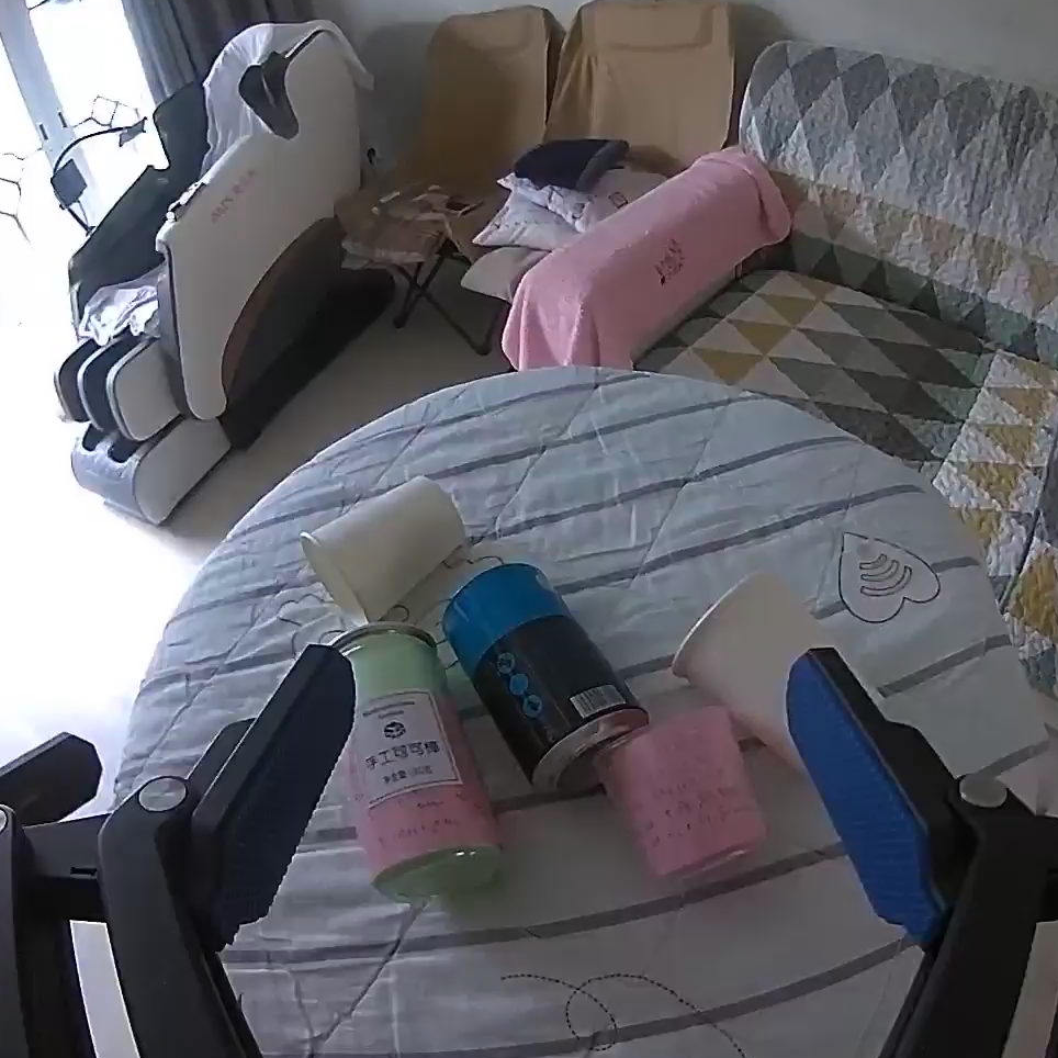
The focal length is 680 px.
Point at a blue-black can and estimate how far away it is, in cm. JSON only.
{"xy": [552, 693], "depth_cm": 29.7}
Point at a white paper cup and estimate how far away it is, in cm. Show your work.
Pixel: (369, 560)
Edge pixels: (364, 501), (411, 589)
Apparent span = sqrt((411 - 364)**2 + (589 - 501)**2) = 100 px
Real span ~ 6.1 cm
Depth = focal length * real span / apparent span = 680 * 6.1 / 100 = 41.5 cm
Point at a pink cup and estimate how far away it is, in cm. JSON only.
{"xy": [679, 787], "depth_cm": 26.0}
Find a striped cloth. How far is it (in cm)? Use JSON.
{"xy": [588, 1005], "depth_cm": 23.7}
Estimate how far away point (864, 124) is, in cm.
103.8
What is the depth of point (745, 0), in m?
1.175
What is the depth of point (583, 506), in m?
0.452
